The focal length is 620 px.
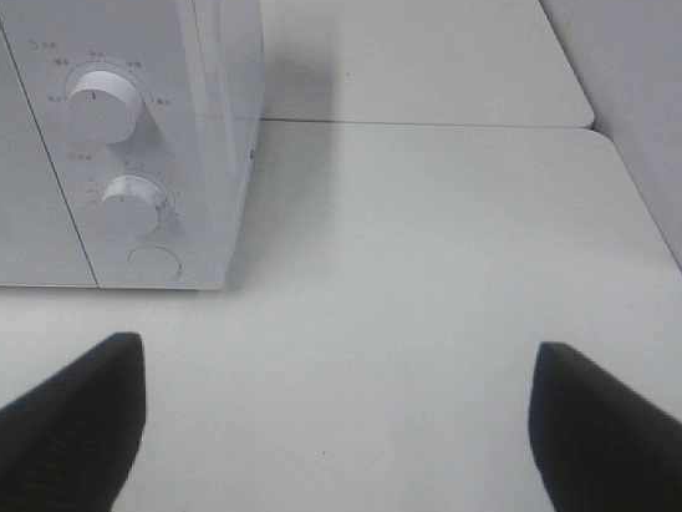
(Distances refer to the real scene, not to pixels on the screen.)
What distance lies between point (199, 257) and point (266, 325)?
2.82 inches

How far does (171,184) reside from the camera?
39.3cm

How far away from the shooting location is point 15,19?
12.36 inches

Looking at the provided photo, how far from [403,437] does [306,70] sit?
0.454 m

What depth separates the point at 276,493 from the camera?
381 mm

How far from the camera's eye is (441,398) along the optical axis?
42.7cm

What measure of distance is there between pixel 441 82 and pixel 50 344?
47.8cm

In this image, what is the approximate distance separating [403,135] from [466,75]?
0.462 feet

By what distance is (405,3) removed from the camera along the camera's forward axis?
82.7 centimetres

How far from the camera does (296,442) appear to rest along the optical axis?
403mm

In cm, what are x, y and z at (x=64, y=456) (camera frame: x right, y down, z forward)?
(-3.8, 2.7, 8.7)

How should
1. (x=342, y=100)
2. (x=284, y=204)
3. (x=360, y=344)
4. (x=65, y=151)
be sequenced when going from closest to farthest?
(x=65, y=151), (x=360, y=344), (x=284, y=204), (x=342, y=100)

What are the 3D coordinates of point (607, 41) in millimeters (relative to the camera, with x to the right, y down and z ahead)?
(276, -222, 636)

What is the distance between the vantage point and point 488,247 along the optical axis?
1.717 ft

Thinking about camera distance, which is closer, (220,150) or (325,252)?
(220,150)

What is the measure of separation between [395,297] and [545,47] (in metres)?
0.442

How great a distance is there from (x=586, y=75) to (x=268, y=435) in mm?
534

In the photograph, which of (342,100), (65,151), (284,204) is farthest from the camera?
(342,100)

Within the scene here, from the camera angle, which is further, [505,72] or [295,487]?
[505,72]

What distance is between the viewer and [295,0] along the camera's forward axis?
0.825 m

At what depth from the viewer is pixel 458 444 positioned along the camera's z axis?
1.327ft

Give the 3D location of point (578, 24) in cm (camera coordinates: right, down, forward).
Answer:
(27.5, -26.9, 71.1)

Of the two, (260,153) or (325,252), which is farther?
(260,153)
